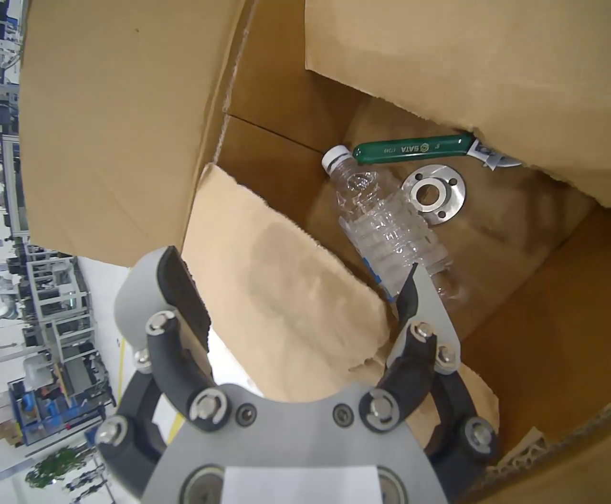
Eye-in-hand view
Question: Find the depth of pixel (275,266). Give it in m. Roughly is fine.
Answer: 0.14 m.

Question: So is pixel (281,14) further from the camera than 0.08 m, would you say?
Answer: Yes.

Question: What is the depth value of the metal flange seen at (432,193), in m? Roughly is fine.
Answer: 0.22 m.

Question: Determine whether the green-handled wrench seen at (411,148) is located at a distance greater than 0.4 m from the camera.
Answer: No.

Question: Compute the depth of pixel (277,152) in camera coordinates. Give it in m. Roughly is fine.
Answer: 0.22 m.

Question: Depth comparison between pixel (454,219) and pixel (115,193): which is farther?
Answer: Pixel (454,219).

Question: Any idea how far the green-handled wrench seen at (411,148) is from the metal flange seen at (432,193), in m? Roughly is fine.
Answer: 0.05 m.

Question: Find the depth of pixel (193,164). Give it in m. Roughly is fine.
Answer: 0.18 m.

